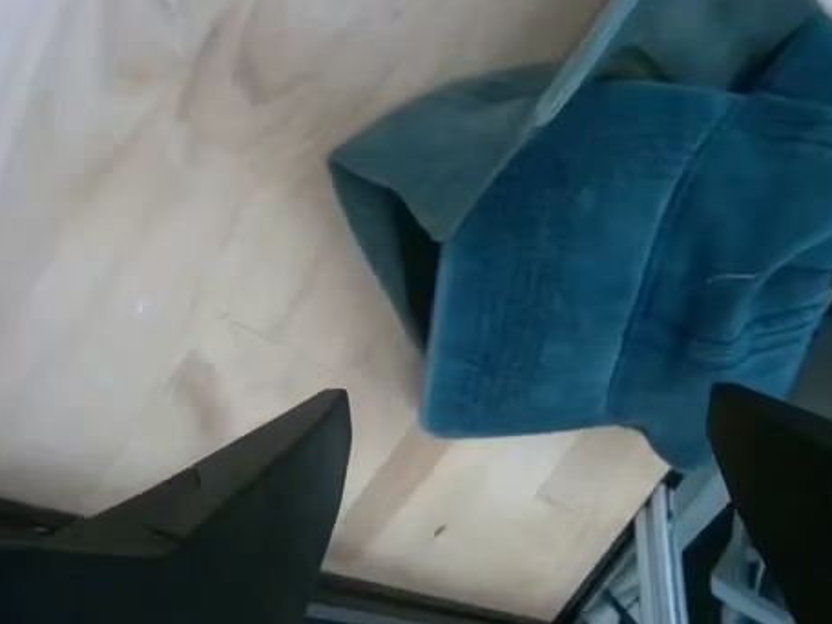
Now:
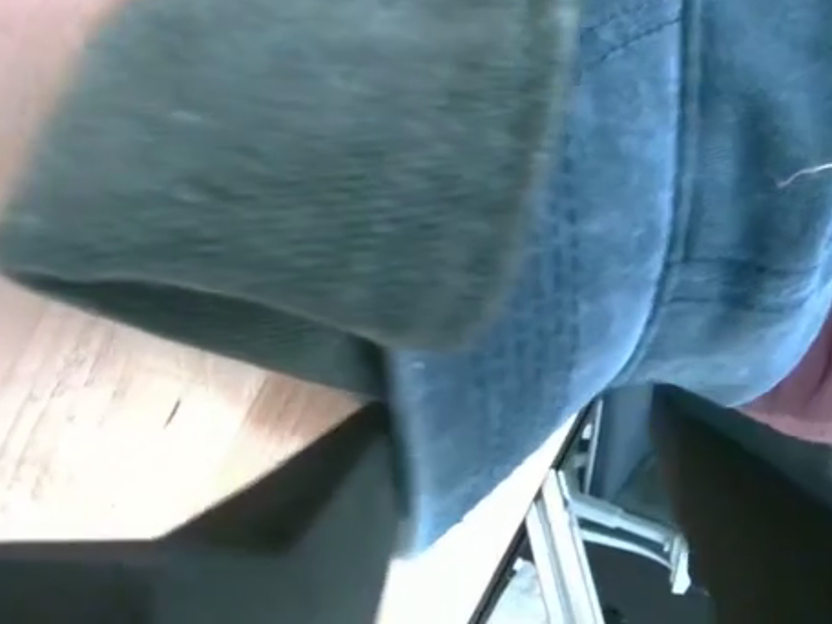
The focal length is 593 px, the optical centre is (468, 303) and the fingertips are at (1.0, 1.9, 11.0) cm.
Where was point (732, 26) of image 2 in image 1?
[706, 189]
